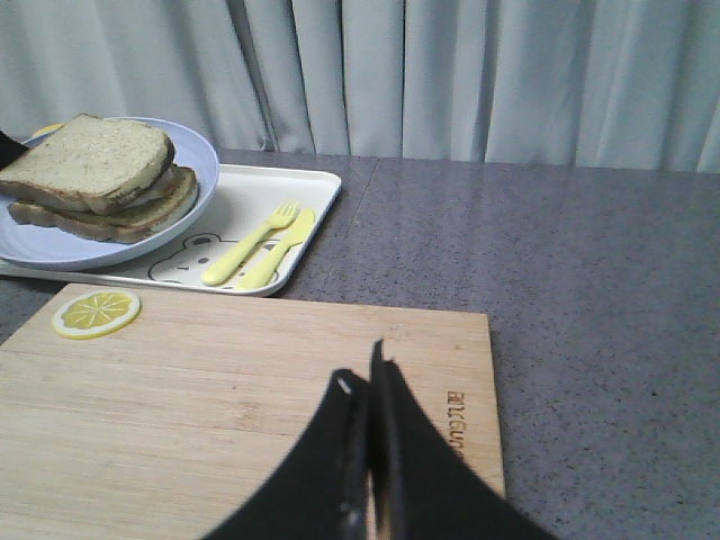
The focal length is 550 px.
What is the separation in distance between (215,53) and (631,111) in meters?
0.522

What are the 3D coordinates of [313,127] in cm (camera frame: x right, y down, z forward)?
(-5.9, -17.6, 75.6)

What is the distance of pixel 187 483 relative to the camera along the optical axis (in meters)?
0.284

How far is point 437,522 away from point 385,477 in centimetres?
1.7

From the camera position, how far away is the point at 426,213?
602 millimetres

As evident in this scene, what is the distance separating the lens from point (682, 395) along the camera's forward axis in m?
0.359

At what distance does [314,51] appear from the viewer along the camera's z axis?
0.701m

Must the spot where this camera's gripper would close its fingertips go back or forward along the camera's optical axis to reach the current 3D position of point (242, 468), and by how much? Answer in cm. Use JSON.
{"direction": "forward", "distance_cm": 17.5}

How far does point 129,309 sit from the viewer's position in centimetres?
41.0

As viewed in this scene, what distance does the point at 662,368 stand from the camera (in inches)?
15.04

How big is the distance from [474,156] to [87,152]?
465mm

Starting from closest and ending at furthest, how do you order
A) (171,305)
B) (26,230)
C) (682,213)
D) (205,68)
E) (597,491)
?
(597,491)
(171,305)
(26,230)
(682,213)
(205,68)

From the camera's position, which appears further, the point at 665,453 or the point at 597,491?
the point at 665,453

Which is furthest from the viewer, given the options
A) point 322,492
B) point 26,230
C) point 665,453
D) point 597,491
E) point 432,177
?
point 432,177

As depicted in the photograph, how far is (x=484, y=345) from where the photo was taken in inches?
14.75

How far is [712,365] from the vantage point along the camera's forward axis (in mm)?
384

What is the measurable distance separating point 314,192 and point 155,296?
25.7 centimetres

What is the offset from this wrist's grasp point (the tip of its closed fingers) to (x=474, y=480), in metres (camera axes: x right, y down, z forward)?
(0.012, -0.003, -0.043)

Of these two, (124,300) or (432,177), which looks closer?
(124,300)

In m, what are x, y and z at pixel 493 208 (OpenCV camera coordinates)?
(0.151, -0.053, 0.610)

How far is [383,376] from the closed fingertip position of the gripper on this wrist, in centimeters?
1.4

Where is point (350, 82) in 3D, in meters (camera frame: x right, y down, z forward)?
(-0.008, -0.225, 0.716)

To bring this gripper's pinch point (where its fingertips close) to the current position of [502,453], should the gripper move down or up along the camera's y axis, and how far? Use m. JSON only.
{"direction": "down", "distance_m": 0.073}

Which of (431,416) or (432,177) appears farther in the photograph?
(432,177)

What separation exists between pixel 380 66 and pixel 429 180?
0.511ft

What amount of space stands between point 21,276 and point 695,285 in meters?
0.576

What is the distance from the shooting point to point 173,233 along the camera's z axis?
490 millimetres
